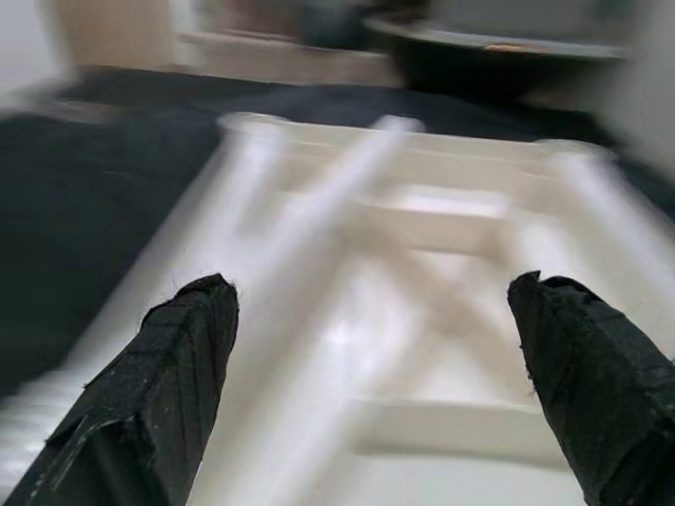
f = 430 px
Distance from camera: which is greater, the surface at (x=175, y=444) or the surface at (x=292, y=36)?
surface at (x=292, y=36)
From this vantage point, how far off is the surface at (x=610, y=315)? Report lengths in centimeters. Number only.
7.7
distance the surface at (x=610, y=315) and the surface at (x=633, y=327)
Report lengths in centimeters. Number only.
0.4
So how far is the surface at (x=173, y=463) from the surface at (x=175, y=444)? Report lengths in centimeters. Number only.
0.3
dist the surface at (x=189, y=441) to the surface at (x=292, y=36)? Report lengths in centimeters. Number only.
93.3
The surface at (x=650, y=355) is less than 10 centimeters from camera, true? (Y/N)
Y
